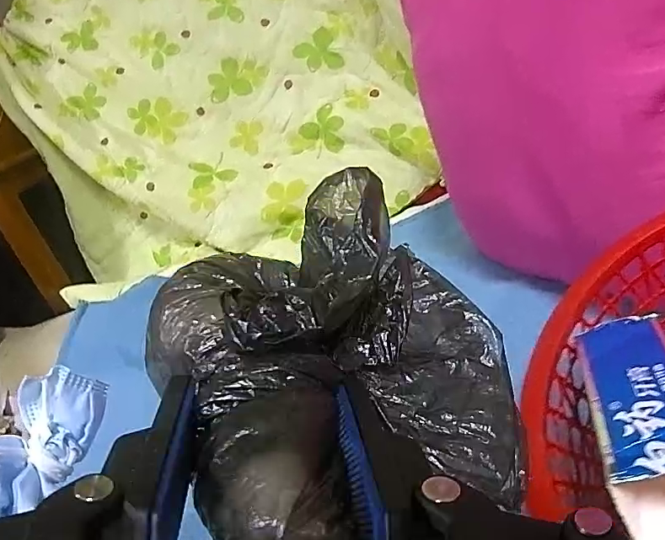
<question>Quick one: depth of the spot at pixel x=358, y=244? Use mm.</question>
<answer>147 millimeters from the camera.</answer>
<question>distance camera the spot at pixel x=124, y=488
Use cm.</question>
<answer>Estimated at 7.7 centimeters.</answer>
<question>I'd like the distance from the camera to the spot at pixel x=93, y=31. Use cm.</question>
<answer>Its depth is about 101.9 centimeters.</answer>
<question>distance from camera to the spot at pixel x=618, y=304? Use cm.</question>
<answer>Approximately 22.8 centimeters.</answer>
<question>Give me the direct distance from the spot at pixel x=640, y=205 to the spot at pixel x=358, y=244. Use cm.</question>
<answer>23.7 centimeters</answer>
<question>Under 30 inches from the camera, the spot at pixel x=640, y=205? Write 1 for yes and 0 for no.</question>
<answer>1</answer>
